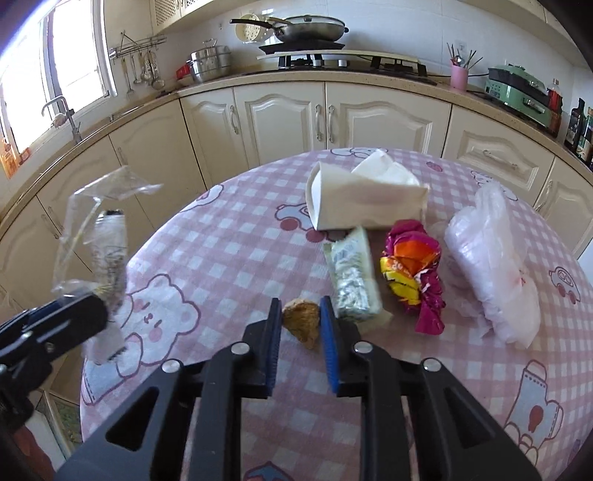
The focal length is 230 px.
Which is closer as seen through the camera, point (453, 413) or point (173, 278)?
point (453, 413)

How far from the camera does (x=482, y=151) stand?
480mm

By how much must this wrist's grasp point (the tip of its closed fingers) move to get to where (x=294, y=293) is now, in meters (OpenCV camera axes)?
(-0.004, -0.007, 0.020)

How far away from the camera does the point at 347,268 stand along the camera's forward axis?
14.1 cm

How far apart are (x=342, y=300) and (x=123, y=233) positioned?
13.2cm

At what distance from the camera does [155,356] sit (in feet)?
0.387

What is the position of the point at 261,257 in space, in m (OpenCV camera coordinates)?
(-0.029, 0.007, 0.172)

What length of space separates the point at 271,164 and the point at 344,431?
0.912 ft

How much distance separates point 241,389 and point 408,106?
0.742 meters

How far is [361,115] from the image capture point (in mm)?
625

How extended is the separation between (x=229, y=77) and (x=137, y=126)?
50.7cm

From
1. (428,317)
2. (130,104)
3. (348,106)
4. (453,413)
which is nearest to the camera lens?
(453,413)

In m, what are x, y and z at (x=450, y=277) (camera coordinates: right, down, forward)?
(0.113, 0.022, 0.143)

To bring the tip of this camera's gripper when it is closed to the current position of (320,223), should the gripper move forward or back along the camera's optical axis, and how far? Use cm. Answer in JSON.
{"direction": "forward", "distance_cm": 3.5}

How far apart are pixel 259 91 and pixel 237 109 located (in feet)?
0.512

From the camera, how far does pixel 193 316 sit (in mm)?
140

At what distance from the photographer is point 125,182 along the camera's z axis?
0.099 metres

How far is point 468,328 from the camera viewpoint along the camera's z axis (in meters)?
0.116

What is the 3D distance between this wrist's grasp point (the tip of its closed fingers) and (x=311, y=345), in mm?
22

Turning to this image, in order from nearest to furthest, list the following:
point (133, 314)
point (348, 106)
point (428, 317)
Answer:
1. point (428, 317)
2. point (133, 314)
3. point (348, 106)

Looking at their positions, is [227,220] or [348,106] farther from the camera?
[348,106]

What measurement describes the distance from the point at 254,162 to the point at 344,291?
1000 millimetres

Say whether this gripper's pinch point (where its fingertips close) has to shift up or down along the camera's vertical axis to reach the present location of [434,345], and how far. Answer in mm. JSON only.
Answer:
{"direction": "down", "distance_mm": 24}

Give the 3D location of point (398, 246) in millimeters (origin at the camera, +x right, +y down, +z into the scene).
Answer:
(59, -1, 125)

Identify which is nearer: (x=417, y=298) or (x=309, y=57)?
(x=417, y=298)

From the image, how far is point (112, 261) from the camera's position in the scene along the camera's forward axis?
9.8 cm

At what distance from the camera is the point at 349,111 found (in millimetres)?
633
